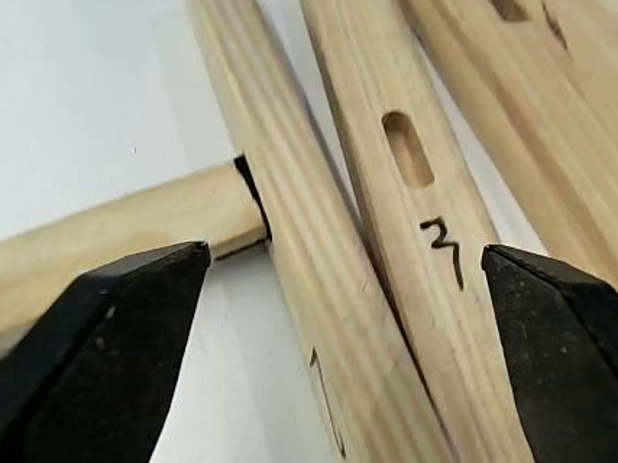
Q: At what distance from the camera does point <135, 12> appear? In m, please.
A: 0.187
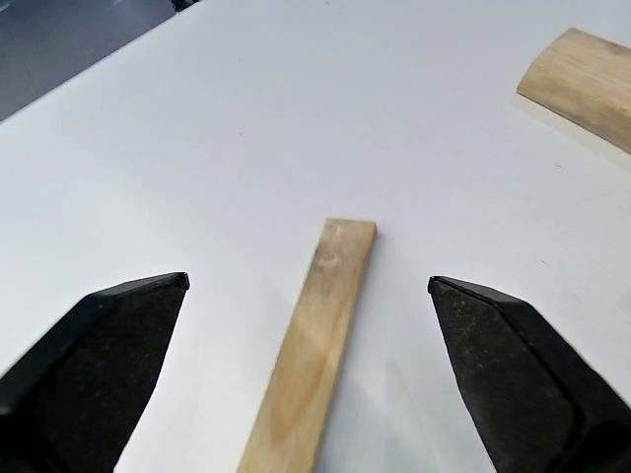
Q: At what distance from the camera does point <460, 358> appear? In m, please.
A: 0.079
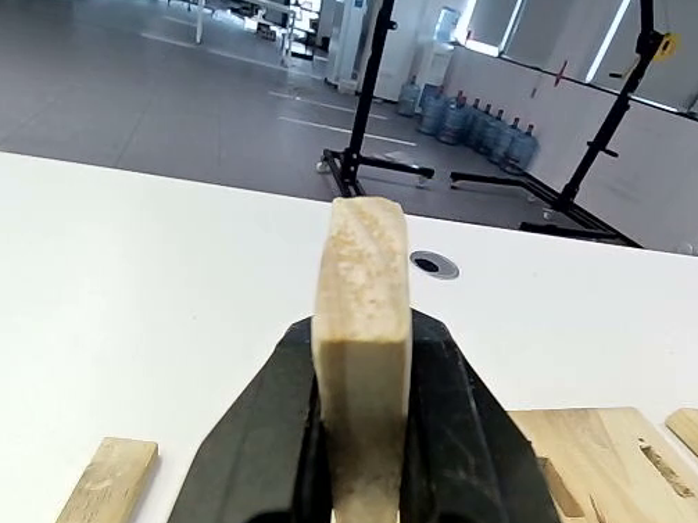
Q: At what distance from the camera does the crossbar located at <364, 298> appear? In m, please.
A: 0.061
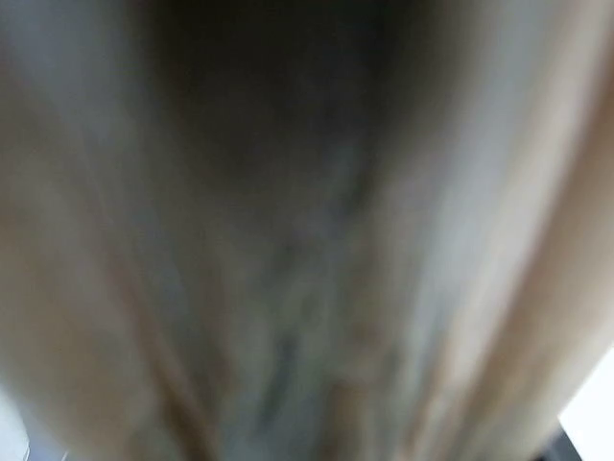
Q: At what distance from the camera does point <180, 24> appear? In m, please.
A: 0.118
